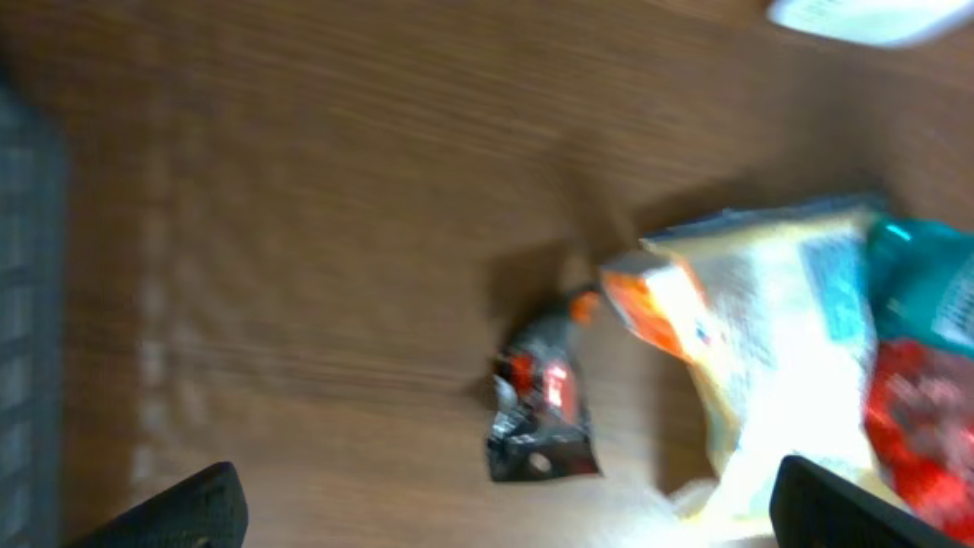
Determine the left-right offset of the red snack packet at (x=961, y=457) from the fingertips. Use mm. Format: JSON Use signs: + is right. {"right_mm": 278}
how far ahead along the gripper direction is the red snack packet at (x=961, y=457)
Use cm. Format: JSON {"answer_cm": 18.2}
